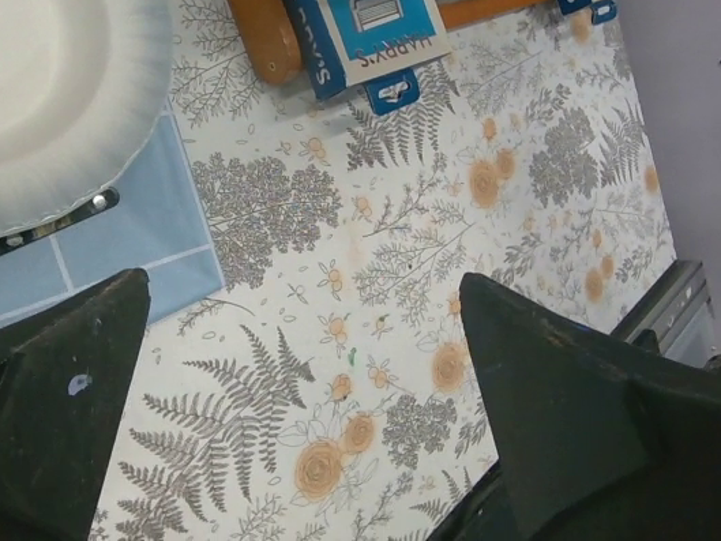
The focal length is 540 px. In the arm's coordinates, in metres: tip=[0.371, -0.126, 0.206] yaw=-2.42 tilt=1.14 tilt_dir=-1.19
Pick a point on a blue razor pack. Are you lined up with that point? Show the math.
Blue razor pack: at (363, 10)
Where the gripper would land if lowered straight down: (111, 290)
Error right in the picture ≈ 0.131 m
Error up in the picture ≈ 0.183 m
Picture right, in the arm's axes = (cos(yaw), sin(yaw)) = (cos(-2.42), sin(-2.42)) = (-0.751, -0.661)
Picture up, in the arm's axes = (-sin(yaw), cos(yaw)) = (0.661, -0.751)
Move = error right · picture right + error up · picture up = 0.131 · (-0.751, -0.661) + 0.183 · (0.661, -0.751) = (0.023, -0.224) m
Goal = tip + move = (0.371, -0.126) + (0.023, -0.224) = (0.394, -0.350) m
Length of the move = √(0.023² + (-0.224)²) = 0.225 m
Lined up (within 0.02 m)? 0.225 ≥ 0.02, so no
